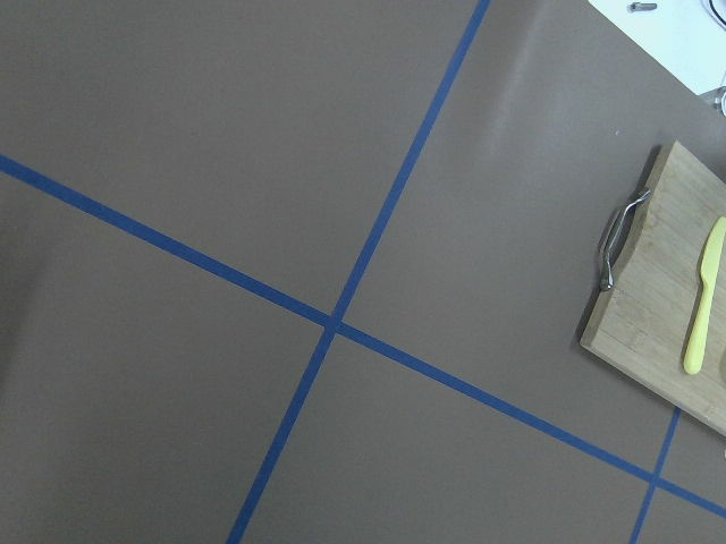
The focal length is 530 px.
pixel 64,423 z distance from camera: 14.3 inches.
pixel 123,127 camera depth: 14.8 inches.
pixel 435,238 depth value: 18.3 inches.
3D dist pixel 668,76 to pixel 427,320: 15.1 inches.
